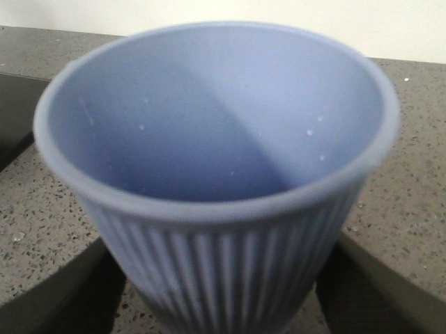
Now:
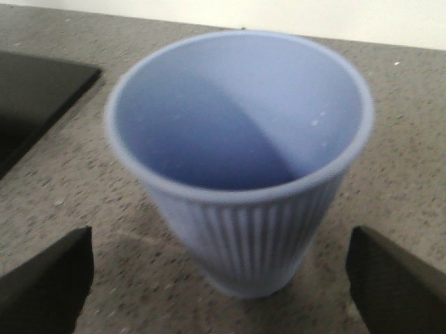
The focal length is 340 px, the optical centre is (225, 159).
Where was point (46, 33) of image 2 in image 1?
[33, 53]
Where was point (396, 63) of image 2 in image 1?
[406, 79]
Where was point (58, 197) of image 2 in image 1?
[20, 231]
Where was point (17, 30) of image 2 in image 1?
[5, 50]
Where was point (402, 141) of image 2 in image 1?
[418, 165]
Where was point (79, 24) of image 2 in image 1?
[68, 43]
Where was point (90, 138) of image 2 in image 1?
hidden
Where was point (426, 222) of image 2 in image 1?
out of view
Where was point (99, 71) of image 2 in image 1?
hidden
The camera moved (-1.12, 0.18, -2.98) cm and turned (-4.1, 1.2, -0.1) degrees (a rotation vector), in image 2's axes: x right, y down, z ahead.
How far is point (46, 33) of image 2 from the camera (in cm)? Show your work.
Match in image 1: (33, 53)
Lens distortion: small
Corrected for the turn = (33, 53) rotated by (4.1, -1.2, 0.1) degrees = (19, 24)
Parallax in x = 19 - 46 = -27 px
Pixels from centre = 19 - 225 = -206 px
Depth = (focal length × move right - pixels from centre × move ahead) / parallax = (340 × (-1.12) - (-206) × (-2.98)) / (-27) = (-380.8 - 613.88) / (-27) = -994.68 / (-27) = 36.8 cm
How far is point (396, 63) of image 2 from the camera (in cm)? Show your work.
Match in image 1: (406, 79)
Lens distortion: small
Corrected for the turn = (406, 79) rotated by (4.1, -1.2, 0.1) degrees = (401, 54)
Parallax in y = 54 - 63 = -9 px, too small to triangulate
Depth by eye ≈ 29.1 cm
